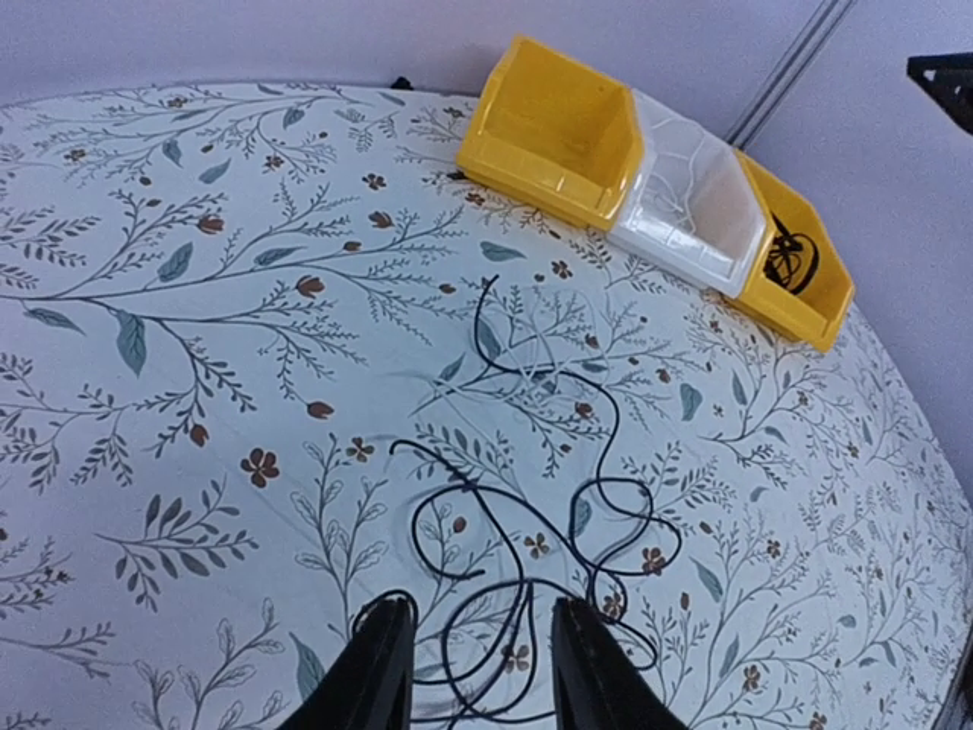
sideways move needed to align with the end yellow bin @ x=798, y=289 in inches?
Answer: right: 11.2
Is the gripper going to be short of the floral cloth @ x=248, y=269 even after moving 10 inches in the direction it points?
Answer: Nope
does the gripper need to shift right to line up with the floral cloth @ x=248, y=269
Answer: Nope
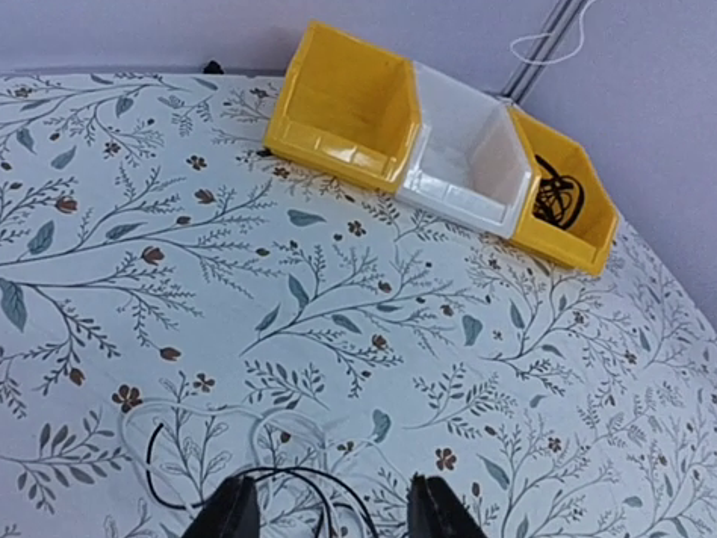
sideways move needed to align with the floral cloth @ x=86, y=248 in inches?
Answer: left: 6.3
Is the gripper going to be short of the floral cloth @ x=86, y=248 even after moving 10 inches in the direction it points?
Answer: Nope
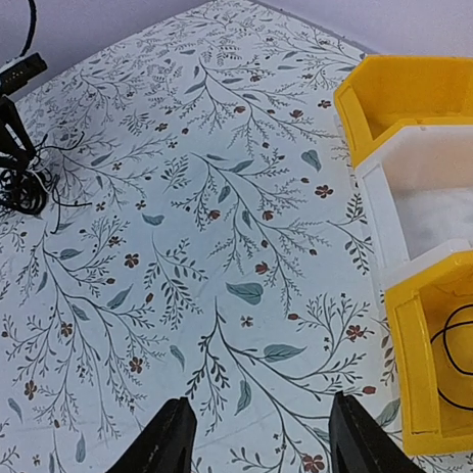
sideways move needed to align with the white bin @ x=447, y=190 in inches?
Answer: right: 7.6
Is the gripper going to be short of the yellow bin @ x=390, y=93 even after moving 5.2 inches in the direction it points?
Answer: Yep
